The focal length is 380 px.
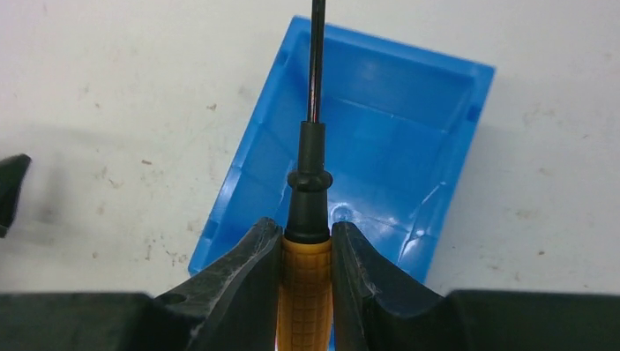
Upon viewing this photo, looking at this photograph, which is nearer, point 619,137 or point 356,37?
point 356,37

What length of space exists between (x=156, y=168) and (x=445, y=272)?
0.31 m

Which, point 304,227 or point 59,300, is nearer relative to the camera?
point 59,300

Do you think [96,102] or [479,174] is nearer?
[479,174]

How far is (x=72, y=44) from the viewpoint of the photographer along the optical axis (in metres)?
0.46

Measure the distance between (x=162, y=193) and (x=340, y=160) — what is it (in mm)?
190

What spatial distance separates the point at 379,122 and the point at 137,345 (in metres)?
0.36

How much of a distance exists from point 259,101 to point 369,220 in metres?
0.15

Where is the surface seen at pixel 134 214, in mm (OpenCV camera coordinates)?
(-185, 42, 404)

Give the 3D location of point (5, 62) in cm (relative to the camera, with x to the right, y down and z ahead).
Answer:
(-37.9, -14.1, 47.6)

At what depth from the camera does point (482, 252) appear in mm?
338

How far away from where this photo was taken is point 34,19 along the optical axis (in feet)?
1.58

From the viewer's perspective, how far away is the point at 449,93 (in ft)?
0.95

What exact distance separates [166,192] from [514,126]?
0.35m

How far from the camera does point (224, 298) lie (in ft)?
0.23

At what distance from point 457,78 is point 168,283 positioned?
12.70 inches

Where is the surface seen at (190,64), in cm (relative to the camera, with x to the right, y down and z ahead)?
(-13.3, -12.3, 42.9)

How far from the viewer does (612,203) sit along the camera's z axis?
0.33m

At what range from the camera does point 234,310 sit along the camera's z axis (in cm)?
6.6

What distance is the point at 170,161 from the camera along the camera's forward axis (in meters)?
0.41

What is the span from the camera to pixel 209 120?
411 mm

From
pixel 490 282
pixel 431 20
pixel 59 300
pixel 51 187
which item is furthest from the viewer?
pixel 51 187

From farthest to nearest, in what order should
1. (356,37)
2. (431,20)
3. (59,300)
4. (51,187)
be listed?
(51,187) → (431,20) → (356,37) → (59,300)
